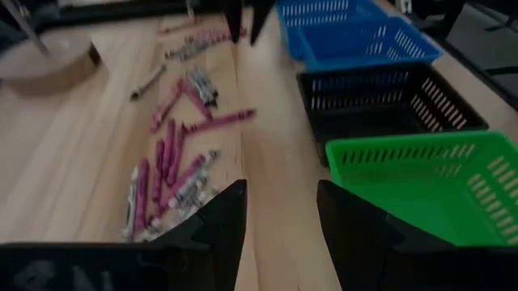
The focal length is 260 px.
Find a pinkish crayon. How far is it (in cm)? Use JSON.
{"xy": [245, 114], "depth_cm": 33.2}
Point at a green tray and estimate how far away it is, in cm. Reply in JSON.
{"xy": [438, 178], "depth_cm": 25.3}
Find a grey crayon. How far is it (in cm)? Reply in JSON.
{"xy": [139, 91], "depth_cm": 37.9}
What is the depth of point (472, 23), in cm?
214.6
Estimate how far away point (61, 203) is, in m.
0.266
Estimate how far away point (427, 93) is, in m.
0.295
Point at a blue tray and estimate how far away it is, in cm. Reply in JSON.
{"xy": [354, 44], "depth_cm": 39.8}
